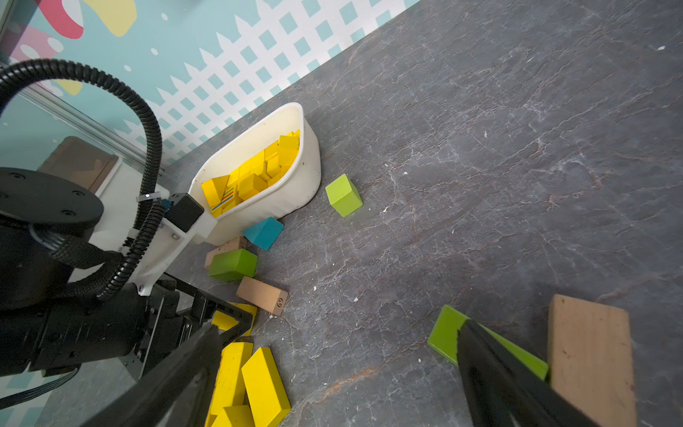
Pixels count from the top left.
Distance of the yellow block located at (269, 401) from the gripper fingertips? No need to be exact. Answer: The distance separating the yellow block located at (269, 401) from the fingertips is 182 millimetres.
The white tub located at (281, 199): how far in front of the fingers, along the direction the hand points? No need to be exact. Answer: Counting only the direction the gripper points, the white tub located at (281, 199) is ahead of the jaw tips by 218 millimetres.
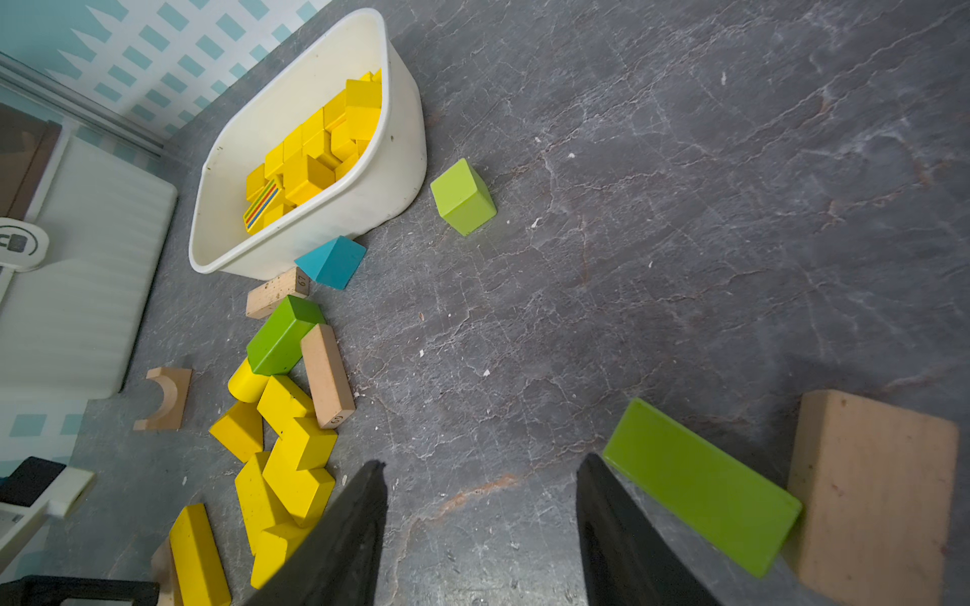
Distance of the green bar located at (274, 352) from the gripper fingertips? No need to be exact. Answer: The distance separating the green bar located at (274, 352) from the fingertips is 249 millimetres.
The green block located at (729, 503): how far in front of the fingers, along the direction the hand points? No need to be exact. Answer: Counting only the direction the gripper points, the green block located at (729, 503) is ahead of the jaw tips by 15 millimetres.
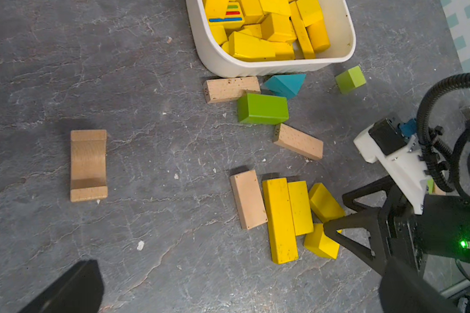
Distance of the green block located at (259, 108) from the gripper fingertips? No need to be exact. Answer: The distance separating the green block located at (259, 108) from the fingertips is 276 millimetres.
The yellow brick located at (320, 245): how far in front of the fingers, along the direction the hand points? No need to be exact. Answer: Counting only the direction the gripper points, the yellow brick located at (320, 245) is ahead of the jaw tips by 185 millimetres.
